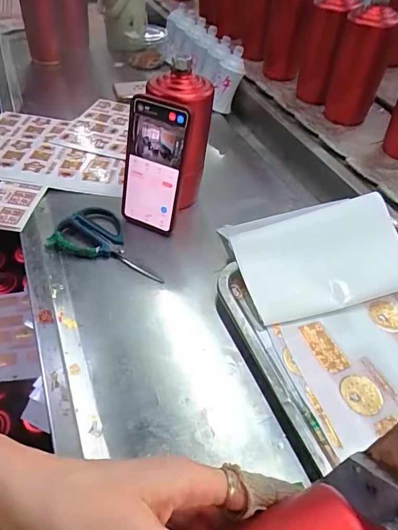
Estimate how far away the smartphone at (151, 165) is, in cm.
50.4
